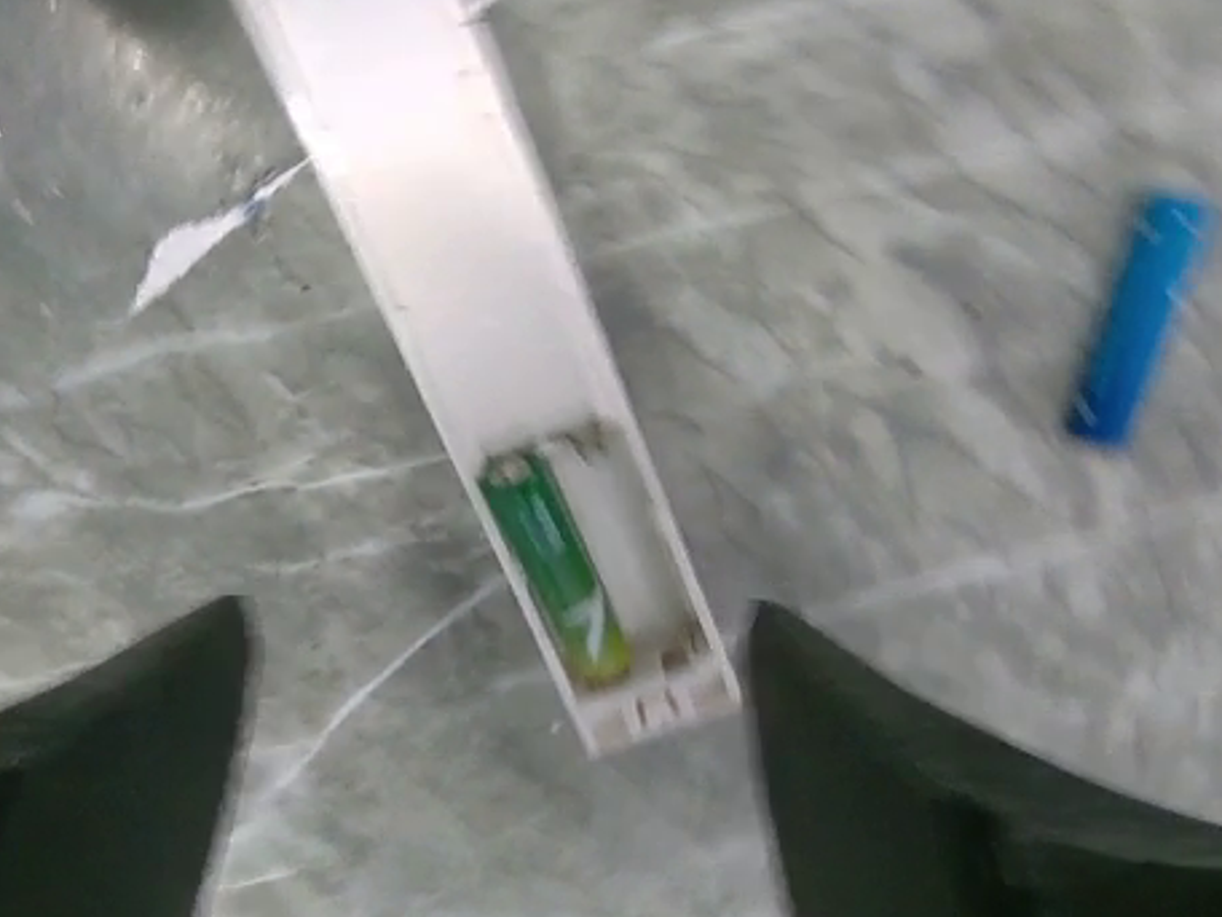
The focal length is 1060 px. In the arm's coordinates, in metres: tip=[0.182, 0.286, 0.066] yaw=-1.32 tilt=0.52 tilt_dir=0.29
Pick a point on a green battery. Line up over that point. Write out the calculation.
Green battery: at (521, 486)
Spot straight below the gripper: (502, 559)
Error right in the picture ≈ 0.002 m
Error up in the picture ≈ 0.013 m
Picture right, in the arm's axes = (cos(yaw), sin(yaw)) = (cos(-1.32), sin(-1.32)) = (0.248, -0.969)
Picture up, in the arm's axes = (-sin(yaw), cos(yaw)) = (0.969, 0.248)
Move = error right × picture right + error up × picture up = 0.002 × (0.248, -0.969) + 0.013 × (0.969, 0.248) = (0.013, 0.001) m
New position = tip + move = (0.182, 0.286) + (0.013, 0.001) = (0.195, 0.287) m
Length of the move = √(0.013² + 0.001²) = 0.013 m
Lined up before the move (within 0.02 m)? 0.013 < 0.02, so yes
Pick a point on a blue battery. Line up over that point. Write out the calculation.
Blue battery: at (1175, 223)
Spot straight below the gripper: (502, 559)
Error right in the picture ≈ 0.106 m
Error up in the picture ≈ 0.051 m
Picture right, in the arm's axes = (cos(yaw), sin(yaw)) = (cos(-1.32), sin(-1.32)) = (0.248, -0.969)
Picture up, in the arm's axes = (-sin(yaw), cos(yaw)) = (0.969, 0.248)
Move = error right × picture right + error up × picture up = 0.106 × (0.248, -0.969) + 0.051 × (0.969, 0.248) = (0.076, -0.090) m
New position = tip + move = (0.182, 0.286) + (0.076, -0.090) = (0.258, 0.196) m
Length of the move = √(0.076² + (-0.090)²) = 0.118 m
Lined up before the move (within 0.02 m)? 0.118 ≥ 0.02, so no
